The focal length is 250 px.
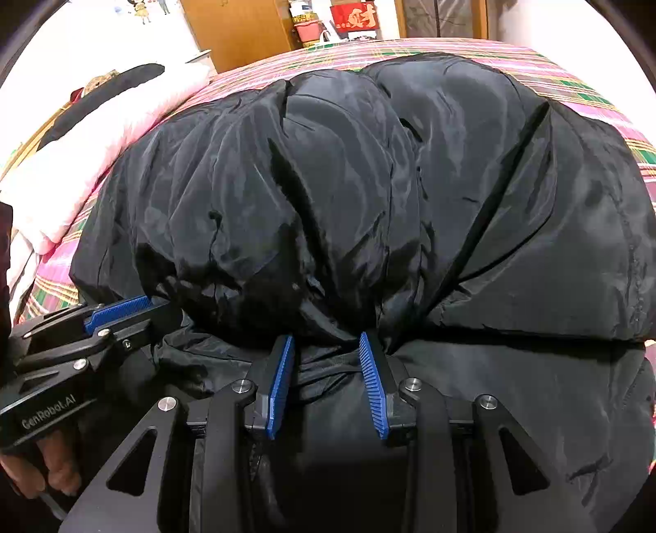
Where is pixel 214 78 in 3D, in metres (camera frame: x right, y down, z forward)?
(-0.520, -0.923, 0.812)

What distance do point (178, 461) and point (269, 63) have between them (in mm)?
1036

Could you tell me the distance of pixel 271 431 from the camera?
6.3 cm

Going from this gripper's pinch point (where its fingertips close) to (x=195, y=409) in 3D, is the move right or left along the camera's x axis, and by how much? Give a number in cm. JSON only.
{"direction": "left", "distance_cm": 4.4}

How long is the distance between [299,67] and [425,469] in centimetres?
75.7

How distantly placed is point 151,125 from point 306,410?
973 millimetres

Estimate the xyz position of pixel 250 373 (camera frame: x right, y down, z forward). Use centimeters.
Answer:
(-2.8, 3.6, 8.5)

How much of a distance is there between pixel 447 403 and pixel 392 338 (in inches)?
1.78

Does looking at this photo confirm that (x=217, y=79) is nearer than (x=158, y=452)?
No

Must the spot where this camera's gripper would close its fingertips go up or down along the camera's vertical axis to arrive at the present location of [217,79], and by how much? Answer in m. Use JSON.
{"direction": "up", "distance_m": 0.878}

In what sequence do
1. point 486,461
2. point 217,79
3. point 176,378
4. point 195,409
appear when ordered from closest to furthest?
1. point 486,461
2. point 195,409
3. point 176,378
4. point 217,79

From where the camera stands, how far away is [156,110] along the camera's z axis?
57.1 centimetres

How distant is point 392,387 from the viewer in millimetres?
78

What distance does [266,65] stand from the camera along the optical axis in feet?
2.097

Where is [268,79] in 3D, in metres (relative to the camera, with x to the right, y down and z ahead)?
(-0.146, -0.500, 0.482)

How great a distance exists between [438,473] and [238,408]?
0.197ft

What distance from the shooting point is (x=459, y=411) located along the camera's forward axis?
64mm

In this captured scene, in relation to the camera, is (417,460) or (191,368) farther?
(191,368)

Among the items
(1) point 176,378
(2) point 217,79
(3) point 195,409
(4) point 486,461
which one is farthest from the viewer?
(2) point 217,79

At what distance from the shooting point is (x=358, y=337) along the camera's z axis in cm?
11.4

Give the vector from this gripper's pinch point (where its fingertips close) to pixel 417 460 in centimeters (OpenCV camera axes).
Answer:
(2.2, 1.0, -8.1)

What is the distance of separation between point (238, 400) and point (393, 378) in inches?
2.13

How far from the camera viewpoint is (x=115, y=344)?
0.277 feet

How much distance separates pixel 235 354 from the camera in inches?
4.67

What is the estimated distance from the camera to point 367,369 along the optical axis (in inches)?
3.78

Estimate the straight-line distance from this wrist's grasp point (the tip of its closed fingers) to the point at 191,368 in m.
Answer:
0.076
